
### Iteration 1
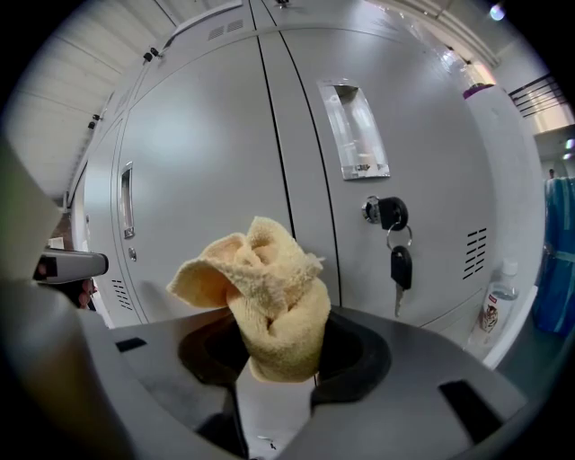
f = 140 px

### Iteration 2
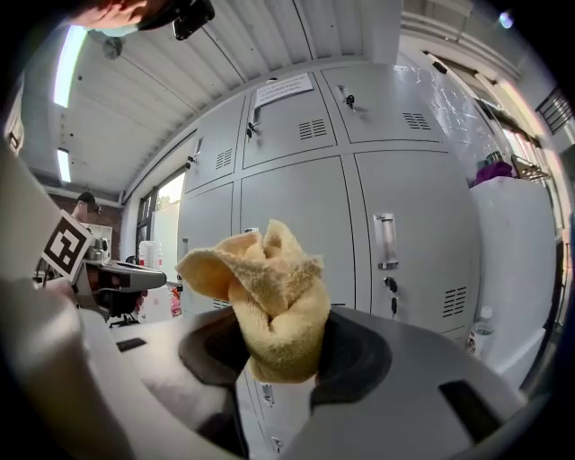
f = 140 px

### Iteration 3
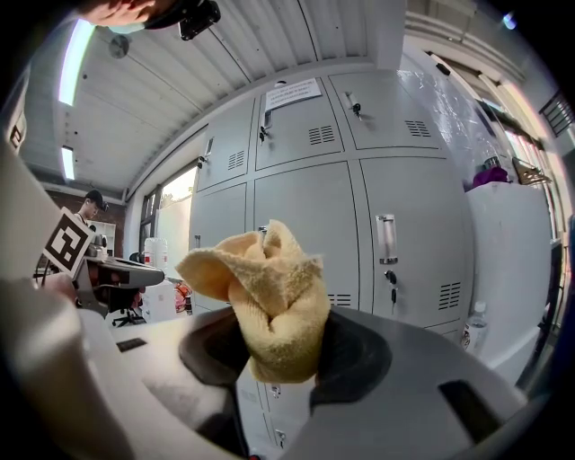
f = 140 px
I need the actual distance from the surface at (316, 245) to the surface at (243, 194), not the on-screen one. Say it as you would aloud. Twenty-six centimetres.
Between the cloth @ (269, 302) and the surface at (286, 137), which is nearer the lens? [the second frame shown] The cloth @ (269, 302).
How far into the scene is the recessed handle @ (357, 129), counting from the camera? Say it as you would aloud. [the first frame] Nine centimetres.
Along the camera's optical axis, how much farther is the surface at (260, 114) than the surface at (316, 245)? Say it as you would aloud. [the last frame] Twelve centimetres.
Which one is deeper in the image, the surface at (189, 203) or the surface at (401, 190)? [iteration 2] The surface at (189, 203).
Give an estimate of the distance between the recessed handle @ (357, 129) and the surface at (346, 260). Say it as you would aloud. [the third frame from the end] Eleven centimetres.
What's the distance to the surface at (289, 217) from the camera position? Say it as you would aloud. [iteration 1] Ten centimetres.
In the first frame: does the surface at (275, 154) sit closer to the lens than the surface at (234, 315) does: No.
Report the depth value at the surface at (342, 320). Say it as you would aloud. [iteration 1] Six centimetres.
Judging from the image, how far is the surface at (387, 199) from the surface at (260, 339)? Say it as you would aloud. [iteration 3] Thirty-four centimetres.
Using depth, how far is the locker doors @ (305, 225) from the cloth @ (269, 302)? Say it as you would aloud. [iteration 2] Twenty-three centimetres.
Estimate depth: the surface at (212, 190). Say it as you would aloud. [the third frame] Forty-four centimetres.
